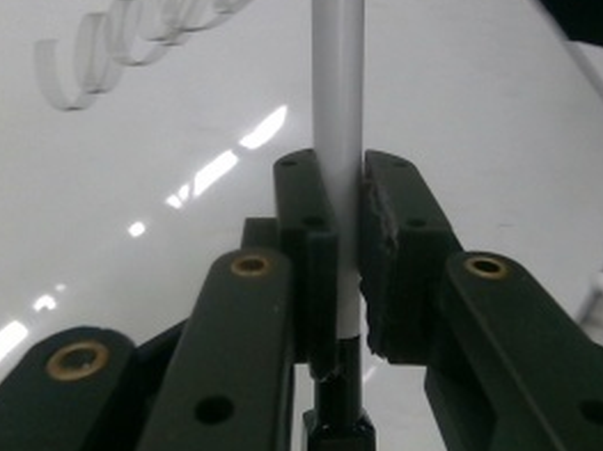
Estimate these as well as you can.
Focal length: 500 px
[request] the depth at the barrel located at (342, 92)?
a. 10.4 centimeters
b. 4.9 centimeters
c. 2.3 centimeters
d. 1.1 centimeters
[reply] a
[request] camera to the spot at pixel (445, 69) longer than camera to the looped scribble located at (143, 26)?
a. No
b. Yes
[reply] b
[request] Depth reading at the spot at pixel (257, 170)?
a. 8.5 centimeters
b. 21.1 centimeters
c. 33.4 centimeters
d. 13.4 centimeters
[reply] b
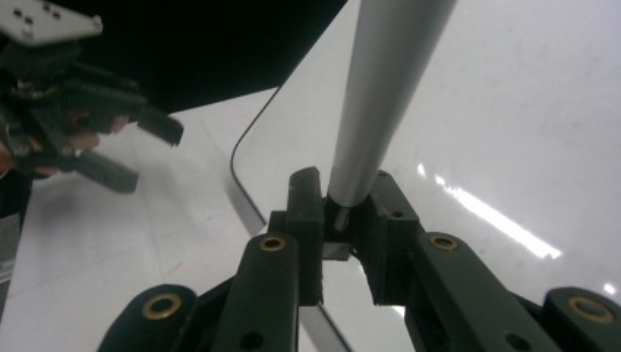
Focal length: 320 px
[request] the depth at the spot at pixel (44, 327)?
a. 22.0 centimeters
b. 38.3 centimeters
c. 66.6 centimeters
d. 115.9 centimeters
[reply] a
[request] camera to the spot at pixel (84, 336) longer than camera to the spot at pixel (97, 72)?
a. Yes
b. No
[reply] b
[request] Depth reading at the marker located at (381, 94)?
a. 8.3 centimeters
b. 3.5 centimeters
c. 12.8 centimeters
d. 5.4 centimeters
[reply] d
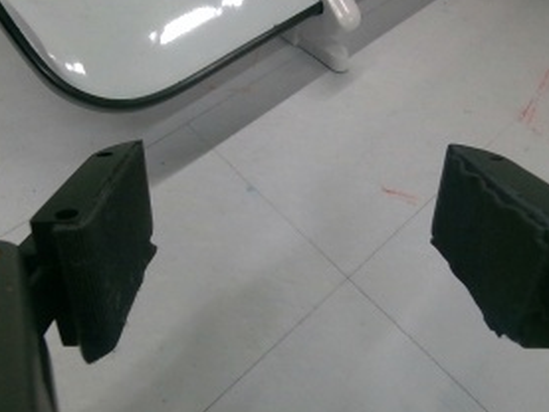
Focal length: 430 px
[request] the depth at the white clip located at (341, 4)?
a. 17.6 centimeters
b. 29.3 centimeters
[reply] a
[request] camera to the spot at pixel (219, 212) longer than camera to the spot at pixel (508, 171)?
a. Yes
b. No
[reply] a
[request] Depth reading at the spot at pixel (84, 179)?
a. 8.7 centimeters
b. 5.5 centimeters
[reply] a
